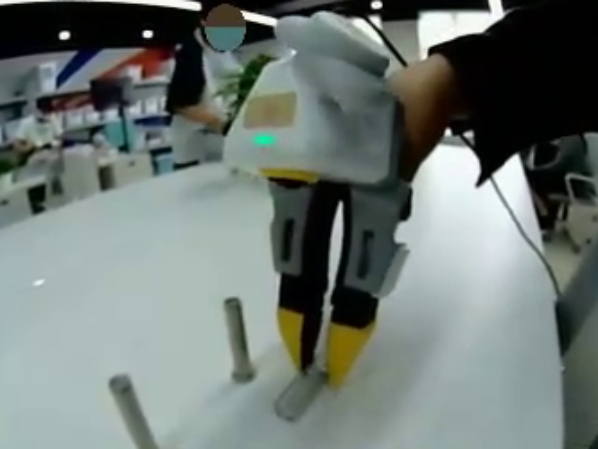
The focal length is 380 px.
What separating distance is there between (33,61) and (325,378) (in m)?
5.11

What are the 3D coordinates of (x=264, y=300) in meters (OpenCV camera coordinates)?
(-0.032, 0.071, 0.352)

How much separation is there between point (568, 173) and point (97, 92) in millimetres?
4801

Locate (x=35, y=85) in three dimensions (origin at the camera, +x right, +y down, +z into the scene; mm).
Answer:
(-3160, -1824, 3600)

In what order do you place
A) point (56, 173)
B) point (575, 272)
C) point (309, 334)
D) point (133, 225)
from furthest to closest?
point (56, 173) → point (133, 225) → point (575, 272) → point (309, 334)

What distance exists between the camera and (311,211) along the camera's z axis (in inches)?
8.77

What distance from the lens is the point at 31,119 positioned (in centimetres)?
347.8

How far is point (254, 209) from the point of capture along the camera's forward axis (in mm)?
712

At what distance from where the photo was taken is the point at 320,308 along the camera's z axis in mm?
239

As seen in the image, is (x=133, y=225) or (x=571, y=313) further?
(x=133, y=225)

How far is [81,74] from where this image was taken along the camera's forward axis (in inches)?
158.16

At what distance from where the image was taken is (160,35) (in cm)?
463.7

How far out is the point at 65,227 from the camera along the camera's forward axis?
0.74 metres

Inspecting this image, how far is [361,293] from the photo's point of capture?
209mm

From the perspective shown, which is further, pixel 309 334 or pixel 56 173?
pixel 56 173

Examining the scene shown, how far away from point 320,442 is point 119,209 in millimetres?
812

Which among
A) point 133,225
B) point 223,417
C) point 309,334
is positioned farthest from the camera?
point 133,225

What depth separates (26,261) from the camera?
1.750 feet

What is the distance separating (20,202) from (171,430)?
9.301 ft

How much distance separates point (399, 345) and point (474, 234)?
310 mm

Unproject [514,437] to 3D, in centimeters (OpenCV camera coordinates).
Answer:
(12.5, 11.7, 16.7)

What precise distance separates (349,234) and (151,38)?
547.5 cm
